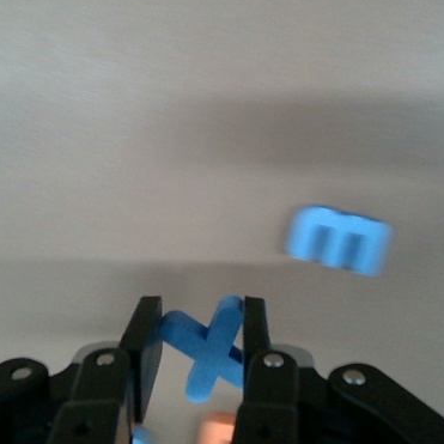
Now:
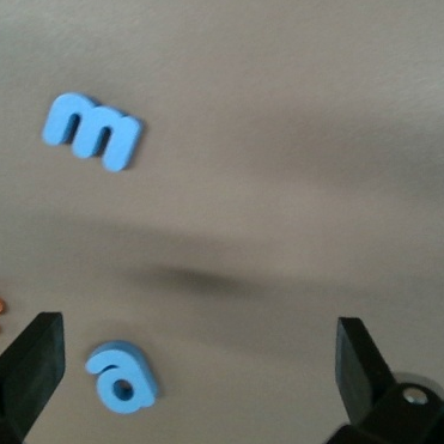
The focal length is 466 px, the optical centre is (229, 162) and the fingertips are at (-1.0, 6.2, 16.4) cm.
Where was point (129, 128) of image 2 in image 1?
[380, 233]
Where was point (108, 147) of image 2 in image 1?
[360, 253]
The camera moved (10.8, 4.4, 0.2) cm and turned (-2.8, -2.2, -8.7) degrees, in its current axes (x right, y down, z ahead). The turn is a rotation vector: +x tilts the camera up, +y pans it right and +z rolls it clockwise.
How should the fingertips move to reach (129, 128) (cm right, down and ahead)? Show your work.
In image 1: (380, 233)
Lens distortion: small
With the camera's turn undone = (380, 233) rotated by (2.8, 2.2, 8.7) degrees = (388, 234)
Parallax in x = 388 - 129 = 259 px
Pixels from centre = 388 - 229 = 159 px
Depth = (focal length * move right - pixels from centre * move ahead) / parallax = (466 * 10.8 - 159 * 0.2) / 259 = (5032.8 - 31.8) / 259 = 5001 / 259 = 19.3 cm
Right of the camera = (x - centre x) * depth / focal length = (129 - 229) * 19.3 / 466 = -4.1 cm
Down from the camera = (y - centre y) * depth / focal length = (128 - 162) * 19.3 / 466 = -1.4 cm
From the fingertips = (right, down, depth) - fingertips = (-4.1, -1.4, 19.3) - (-1.0, 6.2, 16.4) = (-3.1, -7.6, 2.9) cm
Is that point where the fingertips would close? no
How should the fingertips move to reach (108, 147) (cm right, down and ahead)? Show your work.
In image 1: (360, 253)
Lens distortion: small
With the camera's turn undone = (360, 253) rotated by (2.8, 2.2, 8.7) degrees = (364, 251)
Parallax in x = 364 - 108 = 256 px
Pixels from centre = 364 - 229 = 135 px
Depth = (focal length * move right - pixels from centre * move ahead) / parallax = (466 * 10.8 - 135 * 0.2) / 256 = (5032.8 - 27) / 256 = 5005.8 / 256 = 19.6 cm
Right of the camera = (x - centre x) * depth / focal length = (108 - 229) * 19.6 / 466 = -5.1 cm
Down from the camera = (y - centre y) * depth / focal length = (147 - 162) * 19.6 / 466 = -0.6 cm
From the fingertips = (right, down, depth) - fingertips = (-5.1, -0.6, 19.6) - (-1.0, 6.2, 16.4) = (-4.1, -6.8, 3.2) cm
Is that point where the fingertips would close? no
